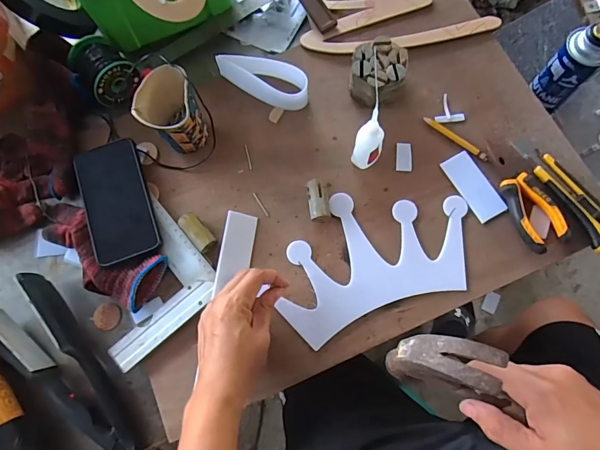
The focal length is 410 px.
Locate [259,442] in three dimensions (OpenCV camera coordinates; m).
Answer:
(-0.113, 0.610, 1.137)

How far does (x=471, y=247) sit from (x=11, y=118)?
689 mm

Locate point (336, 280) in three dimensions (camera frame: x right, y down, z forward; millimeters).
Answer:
(44, 68, 491)

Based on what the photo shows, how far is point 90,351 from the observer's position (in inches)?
19.27

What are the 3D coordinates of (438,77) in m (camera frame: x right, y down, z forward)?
(0.191, -0.203, 0.557)

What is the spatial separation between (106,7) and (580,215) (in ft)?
2.15

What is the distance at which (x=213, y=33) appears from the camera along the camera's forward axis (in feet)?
2.01

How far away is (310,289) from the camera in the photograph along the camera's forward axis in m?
0.49

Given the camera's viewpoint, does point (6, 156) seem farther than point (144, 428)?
Yes

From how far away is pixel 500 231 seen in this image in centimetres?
50.2

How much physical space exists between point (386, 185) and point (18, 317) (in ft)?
1.66

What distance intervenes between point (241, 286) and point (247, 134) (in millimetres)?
233

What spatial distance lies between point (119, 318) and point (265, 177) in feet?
0.85

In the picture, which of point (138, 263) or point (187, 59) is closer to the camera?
point (138, 263)

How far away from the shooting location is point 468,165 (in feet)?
1.71

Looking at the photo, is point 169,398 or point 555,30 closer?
point 169,398

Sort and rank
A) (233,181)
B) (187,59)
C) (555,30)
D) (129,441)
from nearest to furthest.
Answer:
(129,441)
(233,181)
(187,59)
(555,30)

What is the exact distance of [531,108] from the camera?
54.6 cm

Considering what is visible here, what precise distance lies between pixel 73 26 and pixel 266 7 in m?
0.28

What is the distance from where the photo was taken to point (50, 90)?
1.880 ft

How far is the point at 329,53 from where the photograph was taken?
576mm

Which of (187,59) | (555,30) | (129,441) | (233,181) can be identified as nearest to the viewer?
(129,441)

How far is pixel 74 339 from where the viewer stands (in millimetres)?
486
